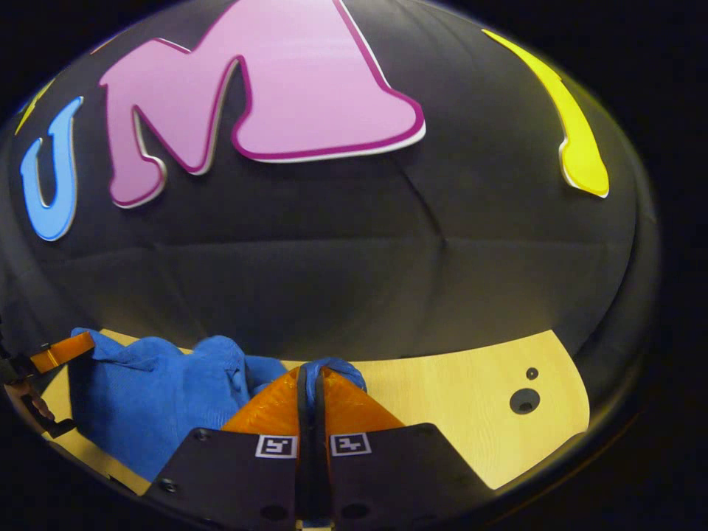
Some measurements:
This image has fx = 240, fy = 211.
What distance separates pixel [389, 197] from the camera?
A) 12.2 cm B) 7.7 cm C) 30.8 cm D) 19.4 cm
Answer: D)
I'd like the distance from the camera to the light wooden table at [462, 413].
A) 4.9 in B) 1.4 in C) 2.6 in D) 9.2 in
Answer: D)
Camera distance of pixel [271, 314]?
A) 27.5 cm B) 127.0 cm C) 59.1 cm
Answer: A)
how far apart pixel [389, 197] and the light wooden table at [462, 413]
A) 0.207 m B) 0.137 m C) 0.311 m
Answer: C)
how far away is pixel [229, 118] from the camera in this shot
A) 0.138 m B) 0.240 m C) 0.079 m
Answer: A)
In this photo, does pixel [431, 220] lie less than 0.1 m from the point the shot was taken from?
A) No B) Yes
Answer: A)
